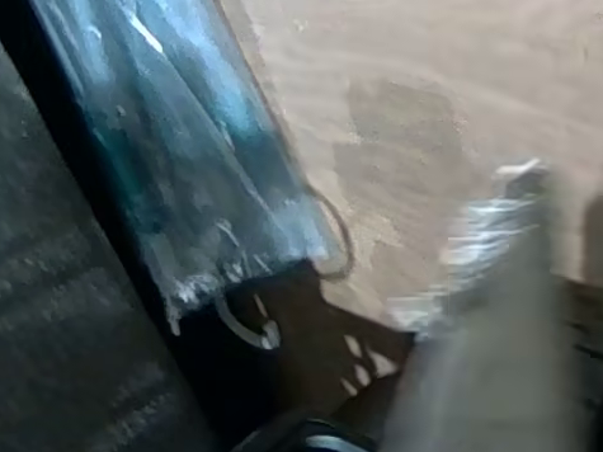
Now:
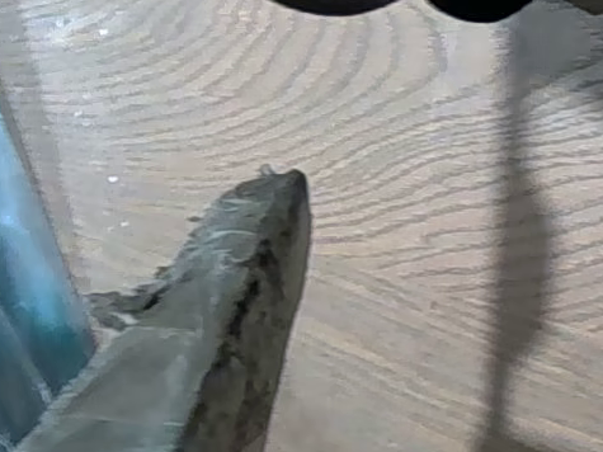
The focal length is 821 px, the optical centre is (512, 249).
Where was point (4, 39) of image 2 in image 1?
out of view
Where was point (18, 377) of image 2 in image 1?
[227, 174]
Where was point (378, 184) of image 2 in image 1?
out of view
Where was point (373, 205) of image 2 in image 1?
out of view
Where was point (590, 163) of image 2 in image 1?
out of view
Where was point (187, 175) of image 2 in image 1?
out of view
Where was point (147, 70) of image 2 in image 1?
out of view
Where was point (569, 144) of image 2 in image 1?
out of view
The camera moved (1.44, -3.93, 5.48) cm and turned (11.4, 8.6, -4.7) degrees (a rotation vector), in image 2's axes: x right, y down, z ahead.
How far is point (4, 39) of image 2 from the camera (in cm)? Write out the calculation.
Same point in image 1: out of view, so can't triangulate
Depth: about 45.2 cm
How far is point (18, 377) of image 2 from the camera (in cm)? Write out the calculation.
Same point in image 1: (227, 174)
Lens distortion: small
Corrected for the turn = (227, 174) rotated by (-11.4, -8.6, 4.7) degrees = (81, 308)
Parallax in y = 308 - 377 = -69 px
Pixels from centre = 308 - 249 = 59 px
Depth = (focal length * move down - pixels from centre * move ahead) / parallax = (821 * (-3.93) - 59 * 5.48) / (-69) = (-3226.53 - 323.32) / (-69) = -3549.85 / (-69) = 51.4 cm
